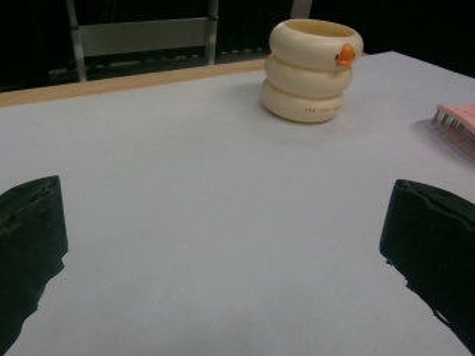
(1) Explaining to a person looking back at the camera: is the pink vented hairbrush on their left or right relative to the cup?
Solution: left
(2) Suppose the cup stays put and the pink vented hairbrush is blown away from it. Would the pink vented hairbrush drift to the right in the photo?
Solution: yes
